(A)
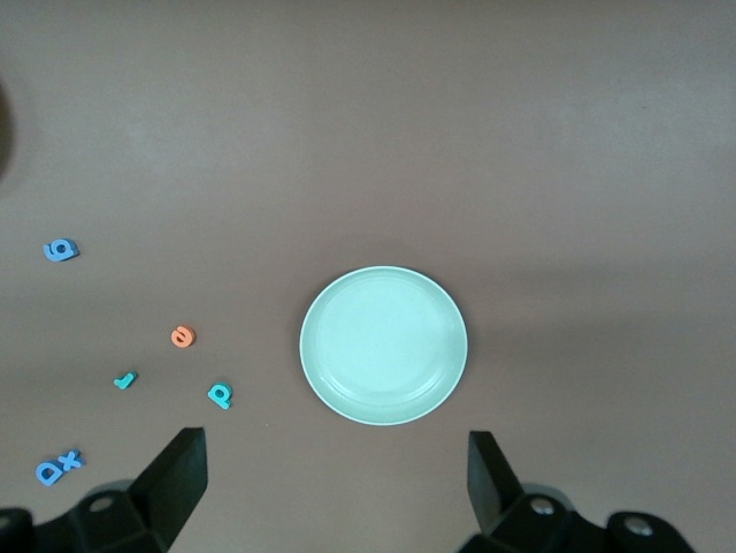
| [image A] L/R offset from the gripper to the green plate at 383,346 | right by 1.2 inches |
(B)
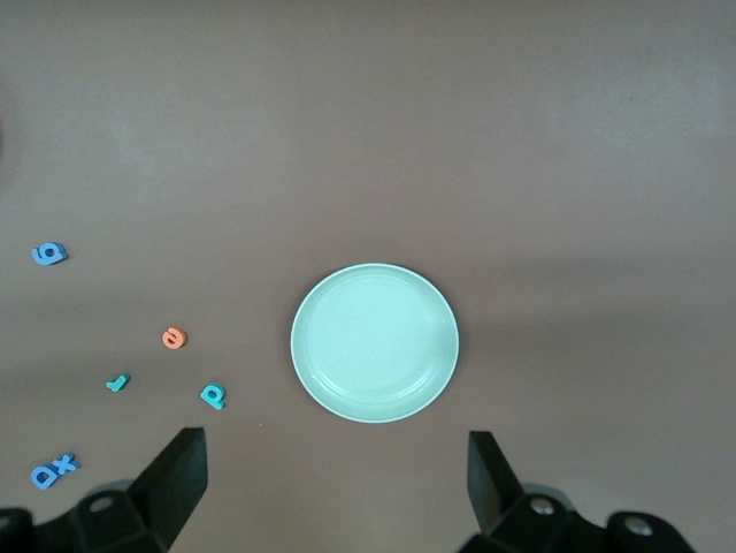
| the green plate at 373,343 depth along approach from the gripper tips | 14.9 inches |
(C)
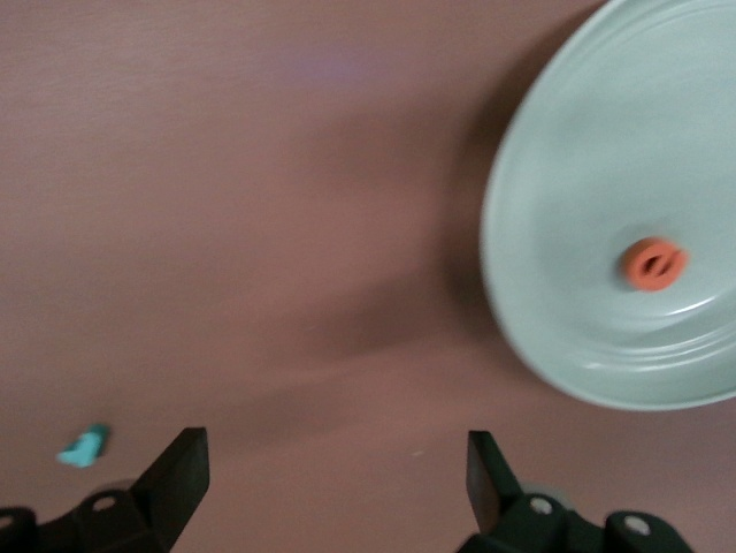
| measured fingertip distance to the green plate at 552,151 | 5.8 inches |
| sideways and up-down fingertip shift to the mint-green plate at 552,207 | right by 3.7 inches, up by 3.4 inches |
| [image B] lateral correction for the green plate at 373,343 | right |
